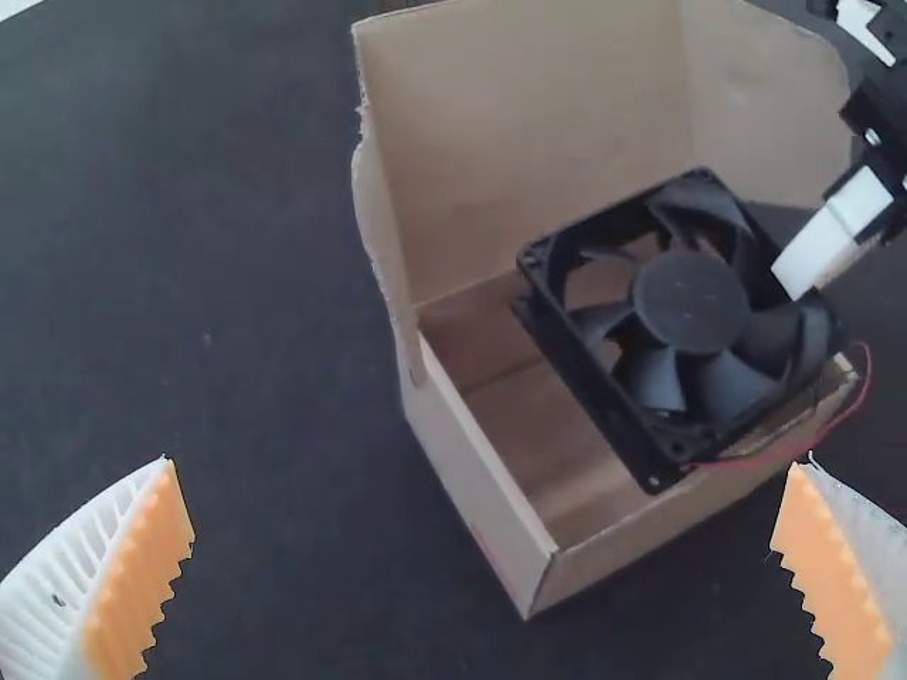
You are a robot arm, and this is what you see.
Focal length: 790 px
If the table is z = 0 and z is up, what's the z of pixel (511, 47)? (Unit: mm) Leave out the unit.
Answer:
186
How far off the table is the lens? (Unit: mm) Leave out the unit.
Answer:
356
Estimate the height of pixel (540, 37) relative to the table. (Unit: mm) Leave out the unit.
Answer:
188
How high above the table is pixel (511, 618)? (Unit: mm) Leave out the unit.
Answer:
0
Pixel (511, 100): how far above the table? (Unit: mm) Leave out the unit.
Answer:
164
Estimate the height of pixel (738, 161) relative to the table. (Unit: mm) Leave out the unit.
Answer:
130
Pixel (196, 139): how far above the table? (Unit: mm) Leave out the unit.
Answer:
0
